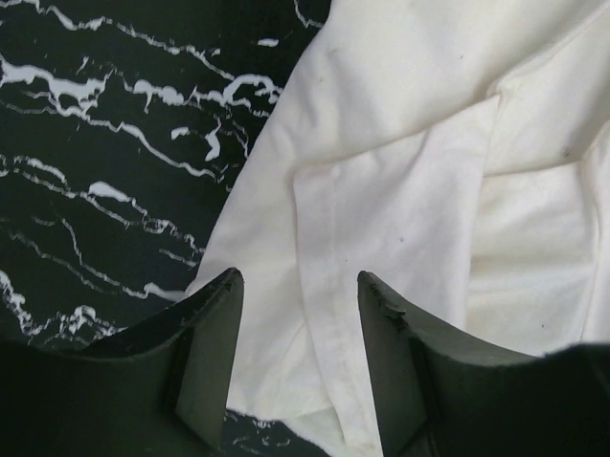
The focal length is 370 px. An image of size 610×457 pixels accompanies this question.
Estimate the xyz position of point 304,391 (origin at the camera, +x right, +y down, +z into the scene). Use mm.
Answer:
(-1, 102, 232)

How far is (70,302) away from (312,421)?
192 millimetres

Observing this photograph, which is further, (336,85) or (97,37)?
(97,37)

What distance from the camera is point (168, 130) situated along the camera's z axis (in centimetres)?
21.1

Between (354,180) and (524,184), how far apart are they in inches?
3.26

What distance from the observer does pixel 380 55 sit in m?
0.16

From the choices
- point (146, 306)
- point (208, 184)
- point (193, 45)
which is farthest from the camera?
point (146, 306)

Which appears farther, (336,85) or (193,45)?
(193,45)

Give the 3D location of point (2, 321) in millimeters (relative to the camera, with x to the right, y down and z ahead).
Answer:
(-234, 72, 286)

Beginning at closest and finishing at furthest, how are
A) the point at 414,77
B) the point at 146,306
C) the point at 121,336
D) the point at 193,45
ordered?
the point at 121,336
the point at 414,77
the point at 193,45
the point at 146,306

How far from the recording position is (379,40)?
0.529 feet

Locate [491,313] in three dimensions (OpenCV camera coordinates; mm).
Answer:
(100, 45, 198)

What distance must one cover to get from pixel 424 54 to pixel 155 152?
0.15 metres

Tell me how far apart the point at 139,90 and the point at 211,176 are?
6.0cm

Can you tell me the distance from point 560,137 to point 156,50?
208 millimetres

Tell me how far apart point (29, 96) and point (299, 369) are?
8.94 inches

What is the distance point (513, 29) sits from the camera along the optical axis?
160mm

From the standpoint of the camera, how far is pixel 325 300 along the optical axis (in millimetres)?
209

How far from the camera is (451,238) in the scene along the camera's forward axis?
0.581 ft

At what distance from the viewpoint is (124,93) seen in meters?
0.21

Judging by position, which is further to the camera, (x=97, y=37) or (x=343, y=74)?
(x=97, y=37)

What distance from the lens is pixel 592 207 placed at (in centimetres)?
17.4

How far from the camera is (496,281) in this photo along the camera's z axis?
19.1cm
